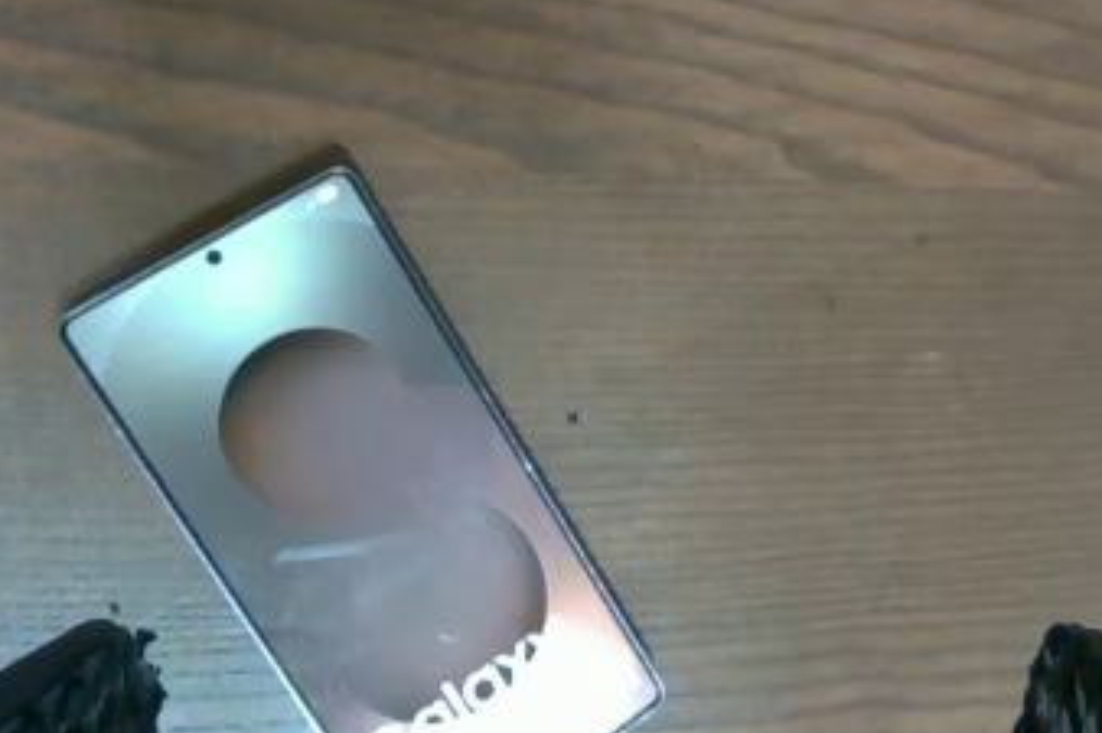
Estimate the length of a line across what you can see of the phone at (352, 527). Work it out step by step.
Real span ~ 7.9 cm
Opposite edges: (232, 601), (510, 431)
Apparent span = sqrt((510 - 232)**2 + (601 - 431)**2) = 326 px
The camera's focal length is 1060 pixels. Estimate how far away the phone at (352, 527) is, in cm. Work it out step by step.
Depth = focal length * real span / apparent span = 1060 * 7.9 / 326 = 25.7 cm
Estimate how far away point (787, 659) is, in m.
0.31
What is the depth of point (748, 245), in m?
0.31
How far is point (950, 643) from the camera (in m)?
0.33
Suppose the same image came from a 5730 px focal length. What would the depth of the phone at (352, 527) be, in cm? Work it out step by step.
Depth = focal length * real span / apparent span = 5730 * 7.9 / 326 = 138.9 cm
